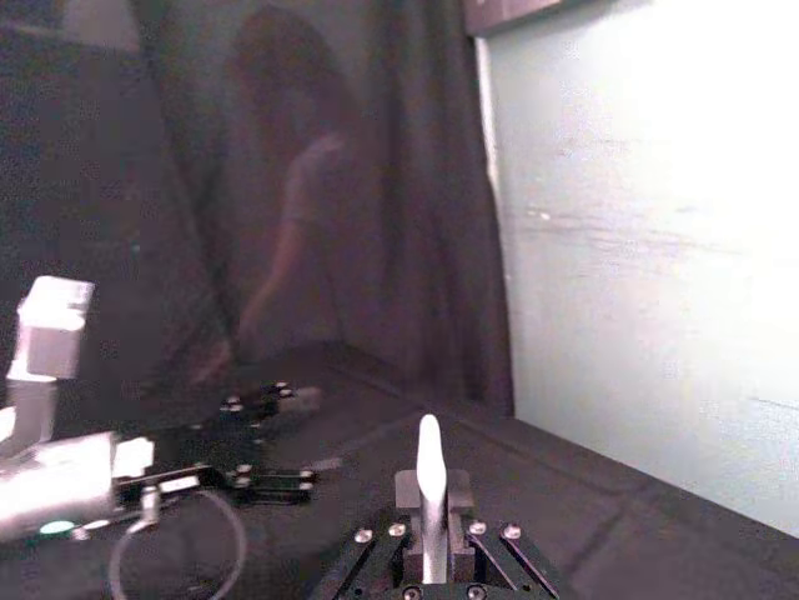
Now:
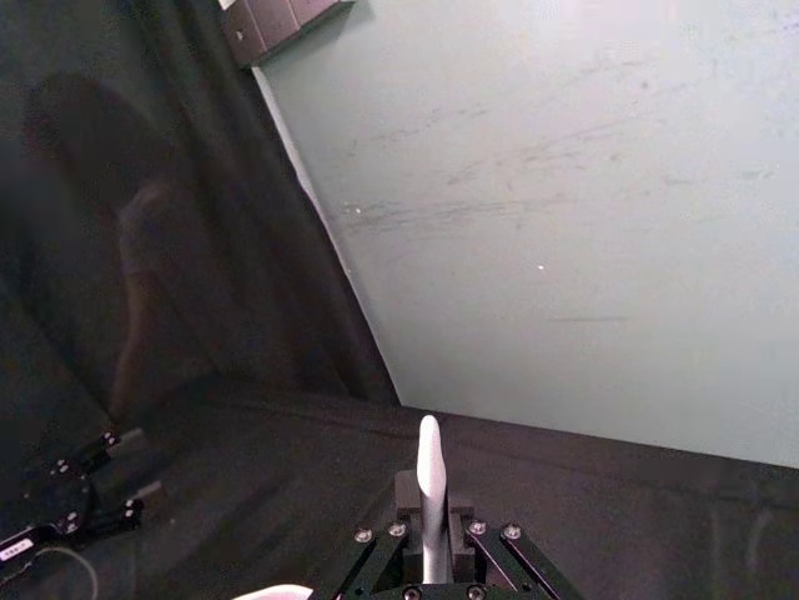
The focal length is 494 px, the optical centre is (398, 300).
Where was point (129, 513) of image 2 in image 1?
[305, 486]
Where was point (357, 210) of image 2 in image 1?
[544, 215]
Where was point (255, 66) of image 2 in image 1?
[482, 37]
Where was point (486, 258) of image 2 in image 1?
[693, 306]
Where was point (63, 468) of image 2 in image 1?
[234, 407]
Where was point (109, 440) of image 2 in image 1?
[281, 391]
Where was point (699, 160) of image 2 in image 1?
out of view
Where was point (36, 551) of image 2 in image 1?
[193, 491]
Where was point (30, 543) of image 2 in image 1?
[196, 482]
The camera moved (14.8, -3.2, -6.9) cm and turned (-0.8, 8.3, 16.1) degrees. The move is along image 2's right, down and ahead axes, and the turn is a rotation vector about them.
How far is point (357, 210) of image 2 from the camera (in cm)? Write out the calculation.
Same point in image 1: (544, 215)
Lens distortion: small
With the camera's turn undone = (544, 215) rotated by (0.8, -8.3, -16.1) degrees = (441, 184)
Parallax in x = 441 - 357 = 84 px
Pixels from centre = 441 - 398 = 43 px
Depth = (focal length * move right - pixels from centre * move ahead) / parallax = (494 * 14.8 - 43 * (-6.9)) / 84 = (7311.2 - (-296.7)) / 84 = 7607.9 / 84 = 90.6 cm
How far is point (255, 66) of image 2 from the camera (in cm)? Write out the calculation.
Same point in image 1: (482, 37)
Lens distortion: small
With the camera's turn undone = (482, 37) rotated by (0.8, -8.3, -16.1) degrees = (334, 26)
Parallax in x = 334 - 255 = 79 px
Pixels from centre = 334 - 398 = -64 px
Depth = (focal length * move right - pixels from centre * move ahead) / parallax = (494 * 14.8 - (-64) * (-6.9)) / 79 = (7311.2 - 441.6) / 79 = 6869.6 / 79 = 87.0 cm
